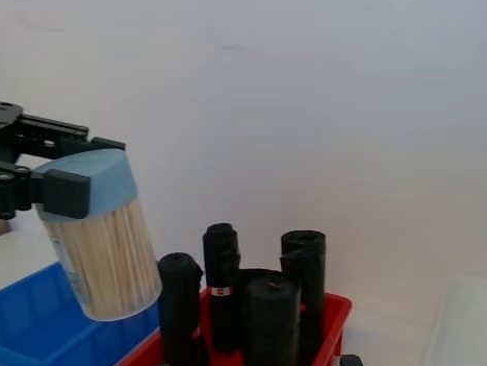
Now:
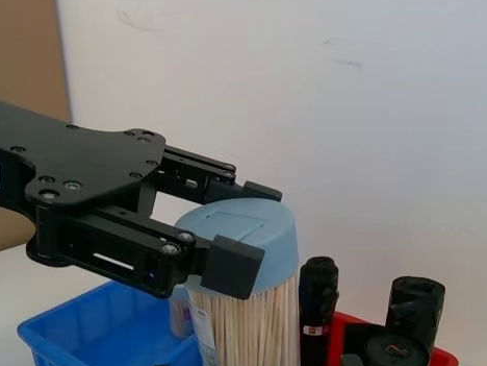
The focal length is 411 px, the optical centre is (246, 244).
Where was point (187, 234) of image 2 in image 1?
[24, 168]
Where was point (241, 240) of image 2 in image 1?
[74, 172]
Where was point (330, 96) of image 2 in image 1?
[222, 80]
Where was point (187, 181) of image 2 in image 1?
[45, 142]
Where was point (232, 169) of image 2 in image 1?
[85, 130]
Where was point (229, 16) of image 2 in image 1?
[122, 11]
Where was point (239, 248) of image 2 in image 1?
[68, 176]
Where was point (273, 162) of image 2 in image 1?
[180, 147]
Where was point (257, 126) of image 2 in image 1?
[161, 114]
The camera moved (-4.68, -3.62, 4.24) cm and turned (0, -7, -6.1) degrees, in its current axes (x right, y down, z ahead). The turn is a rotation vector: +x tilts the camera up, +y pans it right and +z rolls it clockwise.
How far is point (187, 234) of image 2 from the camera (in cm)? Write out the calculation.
Match in image 1: (24, 168)
Lens distortion: small
Without the rotation = (24, 168) rotated by (0, 7, 6.1) degrees = (94, 153)
Disparity in x = 94 − 187 = -93 px
Pixels from centre = 94 − 246 = -152 px
Depth = (focal length × move right − pixels from centre × move ahead) / disparity = (411 × (-4.68) − (-152) × 4.24) / (-93) = (-1923.48 − (-644.48)) / (-93) = -1279 / (-93) = 13.8 cm
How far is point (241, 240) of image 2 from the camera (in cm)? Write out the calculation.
Match in image 1: (74, 172)
Lens distortion: small
Without the rotation = (74, 172) rotated by (0, 7, 6.1) degrees = (138, 160)
Disparity in x = 138 − 241 = -103 px
Pixels from centre = 138 − 246 = -108 px
Depth = (focal length × move right − pixels from centre × move ahead) / disparity = (411 × (-4.68) − (-108) × 4.24) / (-103) = (-1923.48 − (-457.92)) / (-103) = -1465.56 / (-103) = 14.2 cm
